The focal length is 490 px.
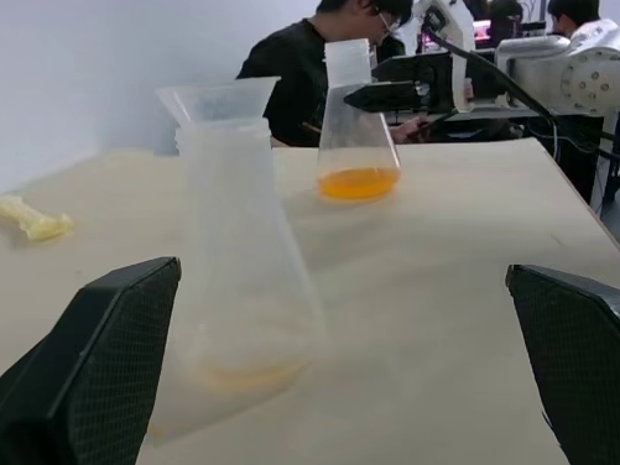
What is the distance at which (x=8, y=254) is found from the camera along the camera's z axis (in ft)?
1.59

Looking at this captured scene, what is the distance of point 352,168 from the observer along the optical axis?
0.49 meters

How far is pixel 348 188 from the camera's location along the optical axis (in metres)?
0.51

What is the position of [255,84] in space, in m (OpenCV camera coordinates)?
(-0.025, -0.068, 0.224)

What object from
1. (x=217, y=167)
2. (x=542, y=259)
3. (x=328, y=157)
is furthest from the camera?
(x=328, y=157)

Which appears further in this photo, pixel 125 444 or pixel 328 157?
pixel 328 157

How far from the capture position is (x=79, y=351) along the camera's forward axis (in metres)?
0.06

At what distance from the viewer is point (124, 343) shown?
0.07 meters

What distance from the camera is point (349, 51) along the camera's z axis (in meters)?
0.43

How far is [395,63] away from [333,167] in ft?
0.38

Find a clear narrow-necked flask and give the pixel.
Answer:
(350, 85)

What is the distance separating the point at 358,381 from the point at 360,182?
0.962 feet

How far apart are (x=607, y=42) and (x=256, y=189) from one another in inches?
12.25

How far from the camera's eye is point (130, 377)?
0.241ft

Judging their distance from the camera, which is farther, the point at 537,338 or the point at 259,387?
the point at 259,387

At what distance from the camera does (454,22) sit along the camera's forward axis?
1.422ft

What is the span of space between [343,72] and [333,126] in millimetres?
53

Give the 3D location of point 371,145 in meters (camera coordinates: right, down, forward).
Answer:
(0.060, -0.085, 0.478)
